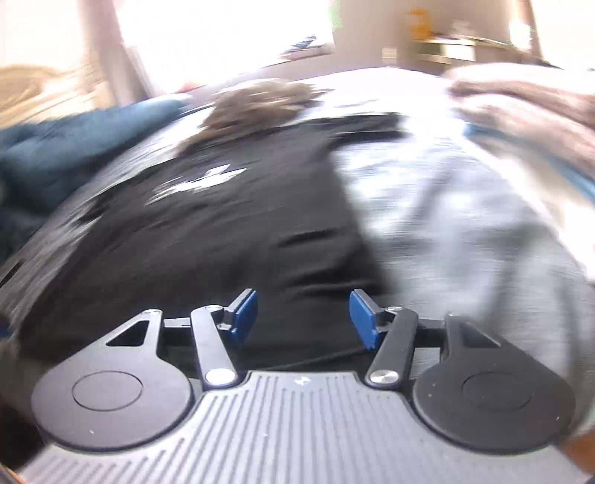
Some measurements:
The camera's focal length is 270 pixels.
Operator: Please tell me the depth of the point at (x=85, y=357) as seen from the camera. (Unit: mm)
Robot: 52 mm
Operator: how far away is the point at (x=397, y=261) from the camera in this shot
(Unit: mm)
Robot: 198 mm
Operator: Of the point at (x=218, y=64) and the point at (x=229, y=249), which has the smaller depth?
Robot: The point at (x=229, y=249)
